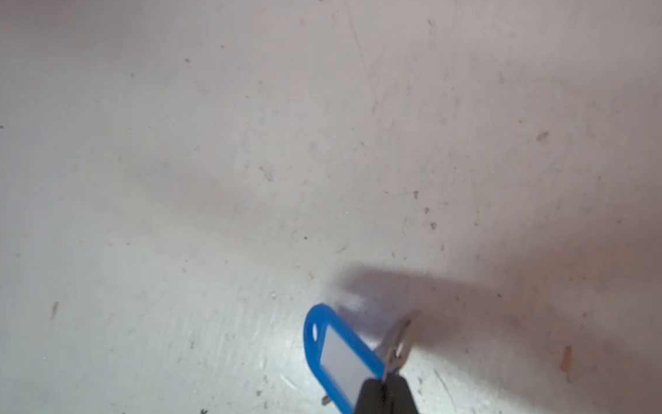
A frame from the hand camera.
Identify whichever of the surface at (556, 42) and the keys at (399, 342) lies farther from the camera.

the keys at (399, 342)

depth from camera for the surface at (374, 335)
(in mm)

140 mm

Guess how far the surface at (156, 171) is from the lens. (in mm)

191 mm

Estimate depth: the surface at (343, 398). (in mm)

134 mm

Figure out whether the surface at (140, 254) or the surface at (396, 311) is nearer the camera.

the surface at (396, 311)

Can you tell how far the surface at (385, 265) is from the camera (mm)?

137 mm

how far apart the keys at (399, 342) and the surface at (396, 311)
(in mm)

9 mm

